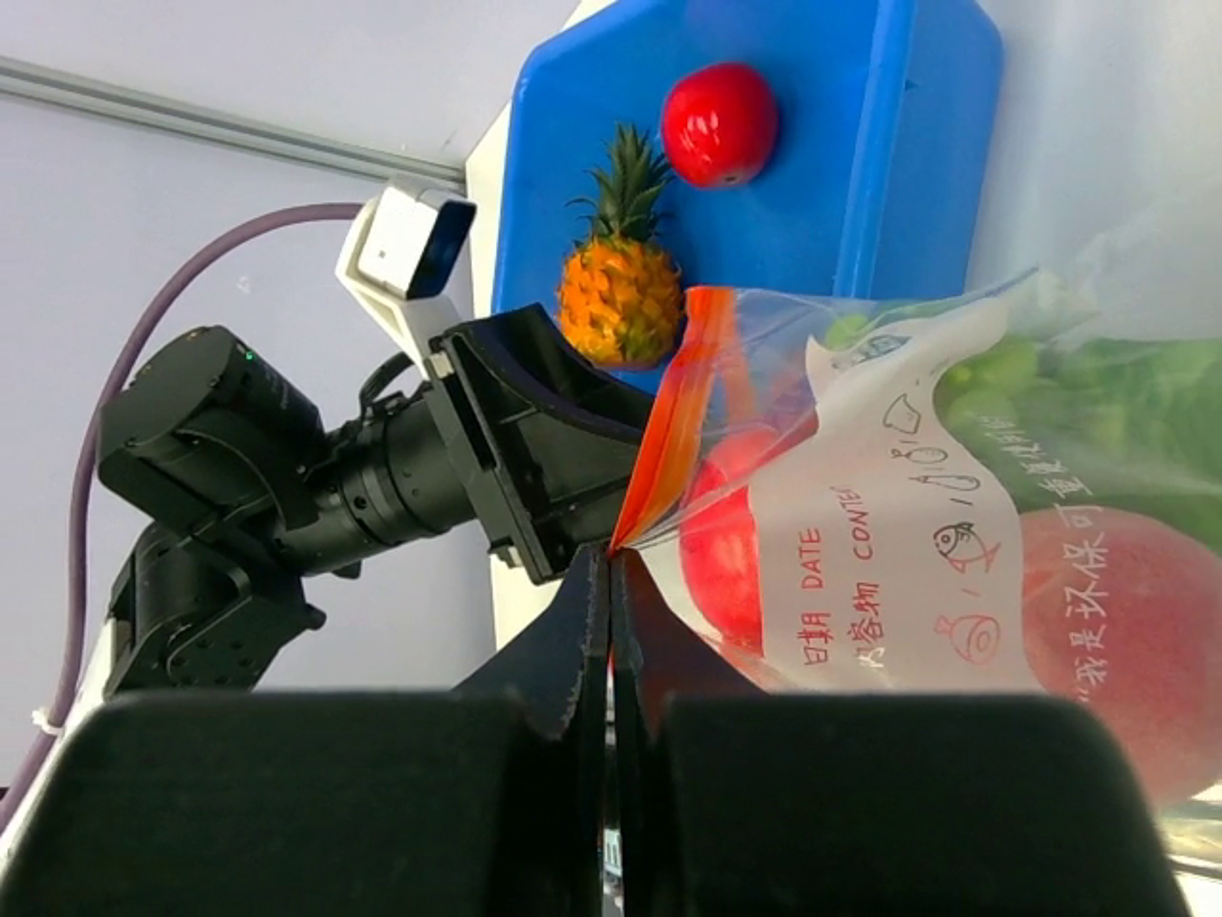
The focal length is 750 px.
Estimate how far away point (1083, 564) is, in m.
0.166
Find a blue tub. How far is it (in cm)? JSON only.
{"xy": [860, 211], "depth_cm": 31.9}
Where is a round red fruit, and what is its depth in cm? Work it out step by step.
Position in the image: (718, 113)
Edge pixels: (663, 125), (778, 125)
Apparent size = 778 - 663 = 115 px
Actual size ≈ 7.8 cm
Depth = focal length × actual size / apparent size = 750 × 7.8 / 115 = 50.9 cm
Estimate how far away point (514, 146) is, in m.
0.611
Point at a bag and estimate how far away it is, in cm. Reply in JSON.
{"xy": [957, 495], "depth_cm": 16.5}
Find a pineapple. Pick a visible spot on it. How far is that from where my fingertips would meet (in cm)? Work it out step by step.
Where the fingertips would meet: at (609, 564), depth ≈ 14.9 cm
Pineapple: at (621, 297), depth ≈ 55.5 cm
Ahead = object depth - fingertip depth = 55.5 - 14.9 = 40.6 cm
Right of the fingertips ≈ 0.4 cm
Down from the fingertips ≈ -14.5 cm
Total distance = √(ahead² + right² + down²) = √(40.6² + 0.4² + (-14.5)²) = 43.1 cm
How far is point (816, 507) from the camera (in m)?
0.156
